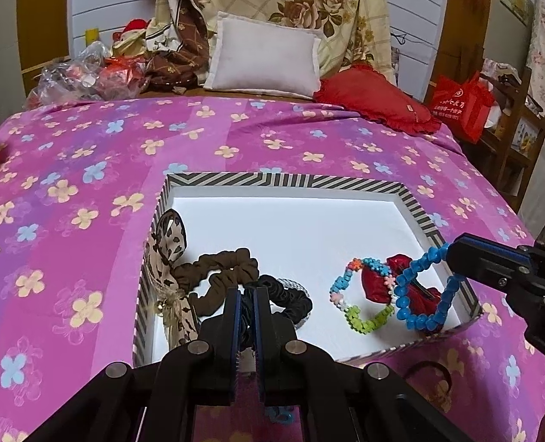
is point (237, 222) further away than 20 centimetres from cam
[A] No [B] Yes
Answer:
B
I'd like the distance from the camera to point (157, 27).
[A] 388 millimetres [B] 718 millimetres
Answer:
B
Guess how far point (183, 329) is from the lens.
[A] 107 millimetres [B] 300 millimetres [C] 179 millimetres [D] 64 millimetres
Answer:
C
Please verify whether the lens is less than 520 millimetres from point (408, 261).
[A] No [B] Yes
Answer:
B
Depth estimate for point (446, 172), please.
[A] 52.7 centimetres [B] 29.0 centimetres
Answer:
A
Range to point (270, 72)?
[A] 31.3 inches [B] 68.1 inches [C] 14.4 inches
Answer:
A
